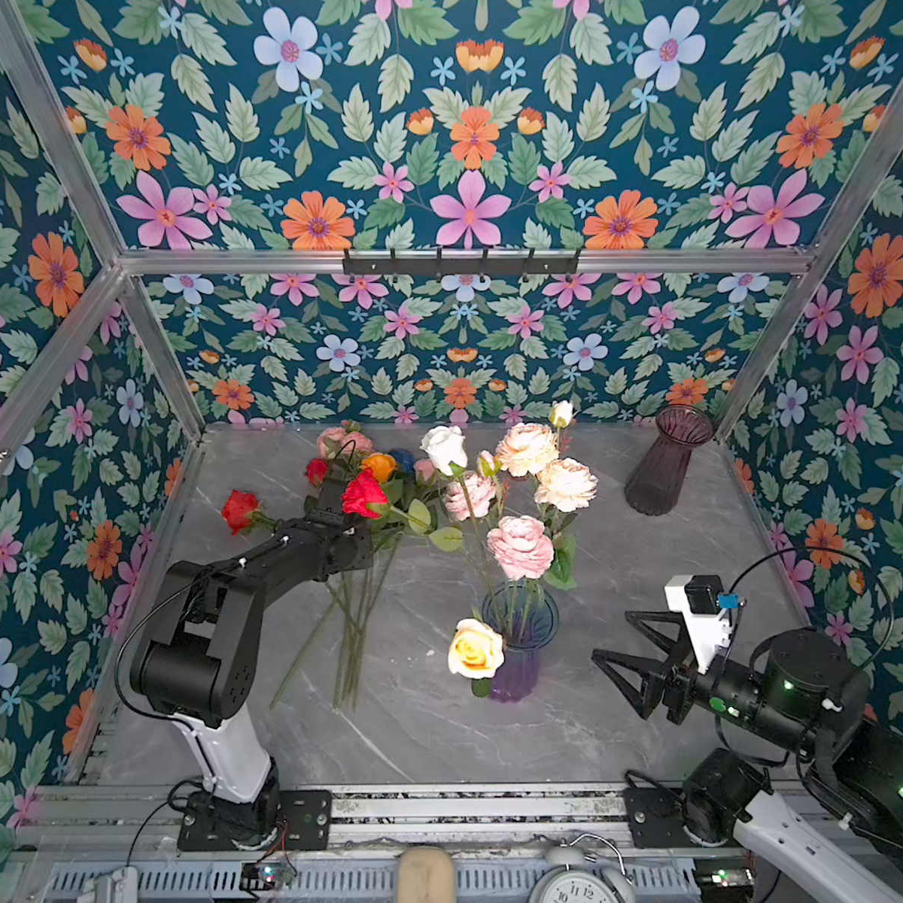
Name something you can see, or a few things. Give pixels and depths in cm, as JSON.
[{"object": "aluminium mounting rail", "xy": [557, 816], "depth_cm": 76.5}, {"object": "dark purple glass vase", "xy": [654, 487], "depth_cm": 109.2}]
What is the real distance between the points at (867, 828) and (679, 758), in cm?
37.8
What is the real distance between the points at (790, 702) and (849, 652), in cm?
58.0
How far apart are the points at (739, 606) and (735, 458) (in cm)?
82.1
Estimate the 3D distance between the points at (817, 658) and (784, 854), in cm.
29.3
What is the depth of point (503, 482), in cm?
68.3
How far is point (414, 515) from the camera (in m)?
0.68
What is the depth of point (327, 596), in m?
0.97
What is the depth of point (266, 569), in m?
0.57
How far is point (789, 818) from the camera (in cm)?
61.8
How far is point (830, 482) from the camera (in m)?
0.95
